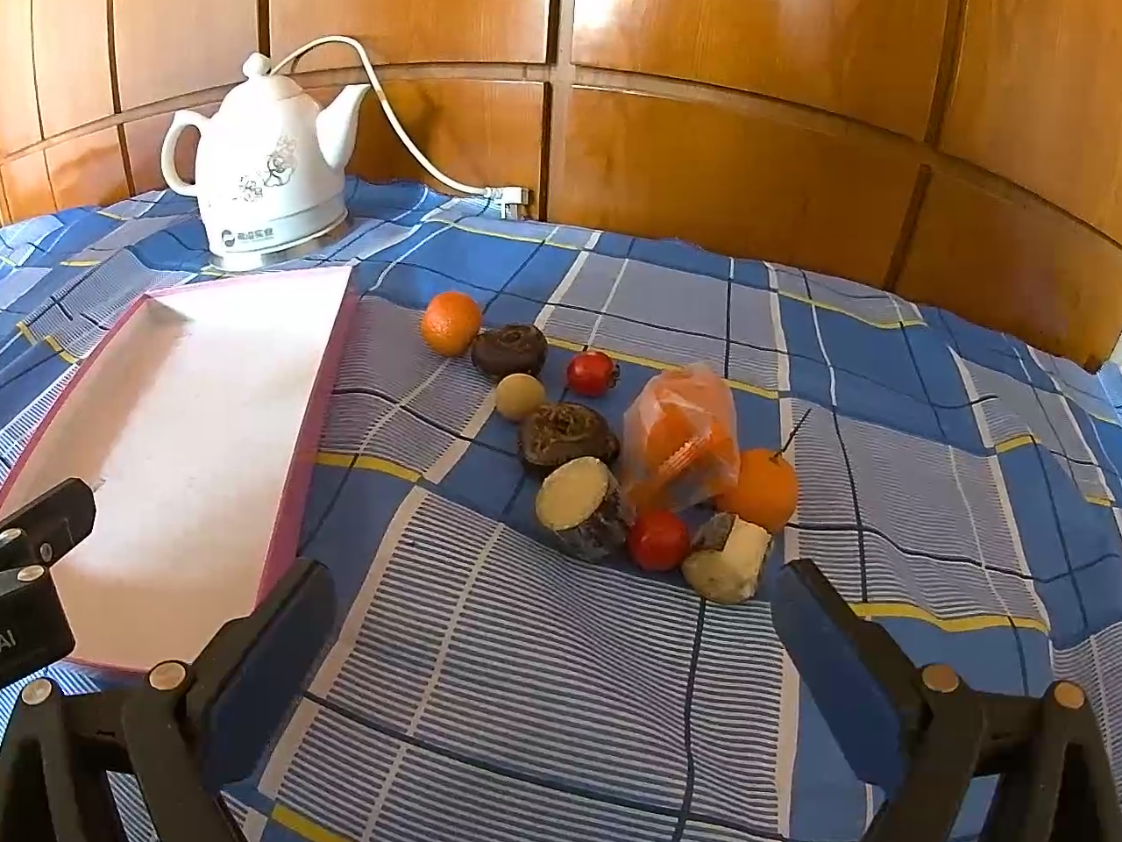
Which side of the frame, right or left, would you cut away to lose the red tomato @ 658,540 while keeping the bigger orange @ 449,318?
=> right
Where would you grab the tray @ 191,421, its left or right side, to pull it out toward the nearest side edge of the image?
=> left
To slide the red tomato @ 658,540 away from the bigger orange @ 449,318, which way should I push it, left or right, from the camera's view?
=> right
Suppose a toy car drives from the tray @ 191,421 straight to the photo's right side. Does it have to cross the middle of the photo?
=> yes
